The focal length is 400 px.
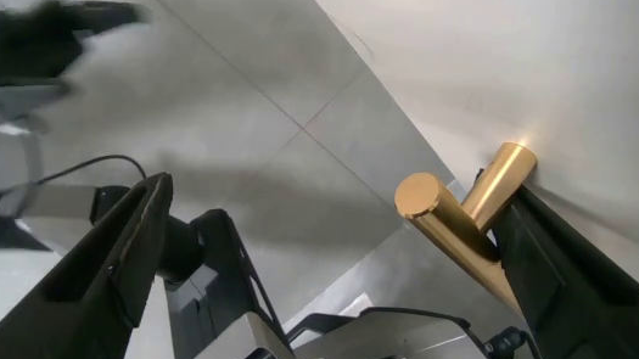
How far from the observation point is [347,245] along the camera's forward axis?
2.988ft

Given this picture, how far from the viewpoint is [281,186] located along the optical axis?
0.745m

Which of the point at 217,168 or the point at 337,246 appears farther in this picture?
the point at 337,246

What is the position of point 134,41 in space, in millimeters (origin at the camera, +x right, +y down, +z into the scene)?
(-242, -180, 509)

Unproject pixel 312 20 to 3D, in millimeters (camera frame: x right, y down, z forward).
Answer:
(-11, -224, 567)

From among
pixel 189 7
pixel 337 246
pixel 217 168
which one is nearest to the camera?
pixel 189 7

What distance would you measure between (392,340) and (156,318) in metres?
0.558

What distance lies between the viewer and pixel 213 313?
522 millimetres

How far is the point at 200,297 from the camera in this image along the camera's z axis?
557 millimetres

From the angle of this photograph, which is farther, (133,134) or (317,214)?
(317,214)

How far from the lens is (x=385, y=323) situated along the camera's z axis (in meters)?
0.622

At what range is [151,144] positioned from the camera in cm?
60.8

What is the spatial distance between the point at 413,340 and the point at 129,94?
0.540 meters

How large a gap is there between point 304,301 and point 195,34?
0.699m

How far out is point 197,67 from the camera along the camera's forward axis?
1.816 feet

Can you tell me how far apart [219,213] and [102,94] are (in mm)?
248

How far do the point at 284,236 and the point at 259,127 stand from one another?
28.2 cm

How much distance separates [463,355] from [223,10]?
558 millimetres

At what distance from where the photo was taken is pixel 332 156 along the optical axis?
72.8 cm

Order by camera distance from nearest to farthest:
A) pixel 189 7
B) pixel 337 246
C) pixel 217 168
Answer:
pixel 189 7 < pixel 217 168 < pixel 337 246

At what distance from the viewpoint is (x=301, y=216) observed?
81.1cm

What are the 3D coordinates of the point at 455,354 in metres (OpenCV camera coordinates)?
(0.184, 0.238, 0.538)

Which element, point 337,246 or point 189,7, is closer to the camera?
point 189,7
